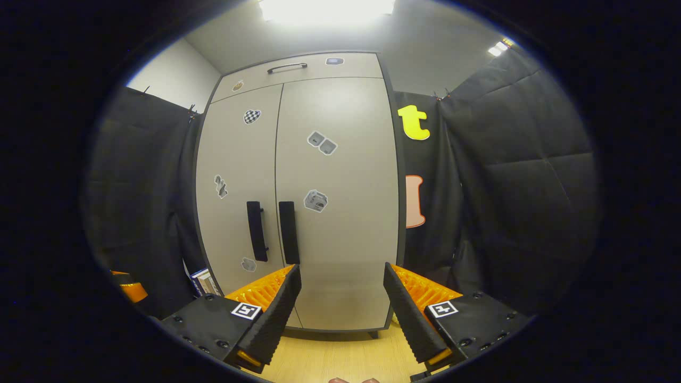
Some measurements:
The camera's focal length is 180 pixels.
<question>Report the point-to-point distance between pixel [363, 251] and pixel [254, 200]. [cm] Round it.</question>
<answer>27</answer>
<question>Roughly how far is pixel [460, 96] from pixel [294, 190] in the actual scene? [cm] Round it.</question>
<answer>85</answer>
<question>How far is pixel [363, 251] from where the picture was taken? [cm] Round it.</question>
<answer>35</answer>
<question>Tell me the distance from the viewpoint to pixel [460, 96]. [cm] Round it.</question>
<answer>52</answer>
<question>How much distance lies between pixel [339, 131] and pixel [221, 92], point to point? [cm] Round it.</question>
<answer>44</answer>
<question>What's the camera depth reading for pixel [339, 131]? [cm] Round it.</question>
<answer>34</answer>
